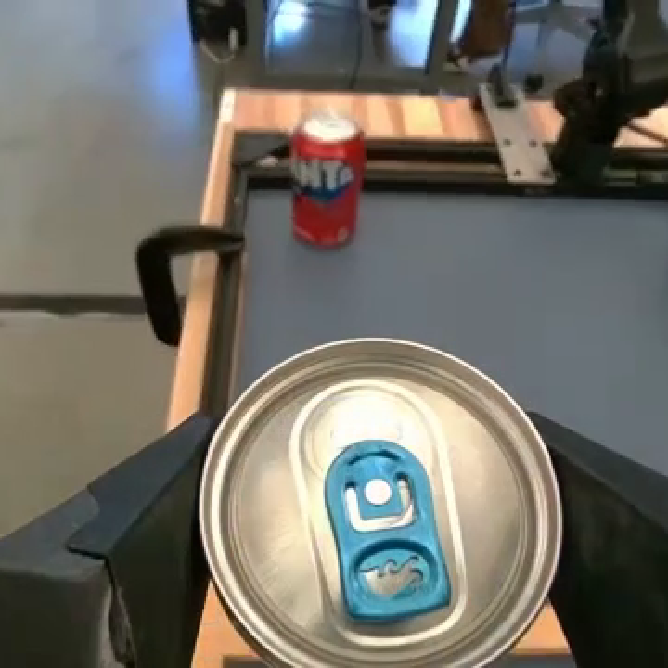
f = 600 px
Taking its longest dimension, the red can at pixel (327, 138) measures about 12.4cm.
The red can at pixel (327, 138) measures 6.2cm across.
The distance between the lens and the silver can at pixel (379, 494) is 8.4cm.
